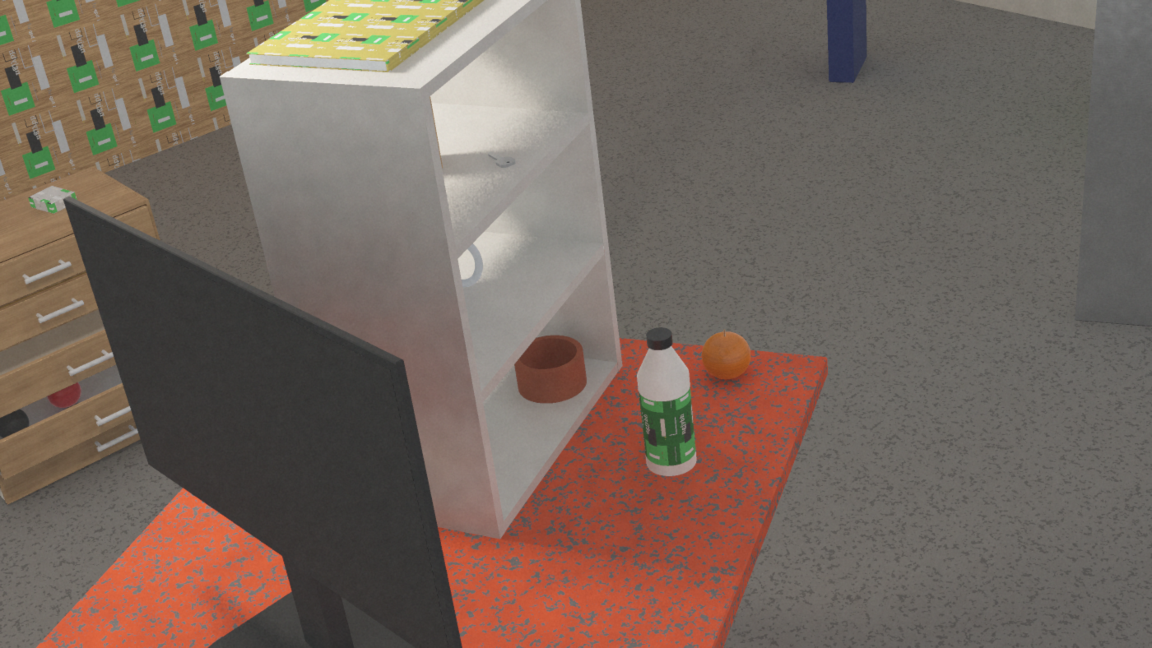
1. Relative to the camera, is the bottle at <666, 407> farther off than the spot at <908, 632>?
No
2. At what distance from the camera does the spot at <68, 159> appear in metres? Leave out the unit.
4.71
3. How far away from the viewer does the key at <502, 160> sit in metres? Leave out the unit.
1.69
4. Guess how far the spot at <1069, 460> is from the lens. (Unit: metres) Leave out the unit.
2.95
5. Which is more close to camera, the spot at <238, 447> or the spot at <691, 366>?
spot at <238, 447>
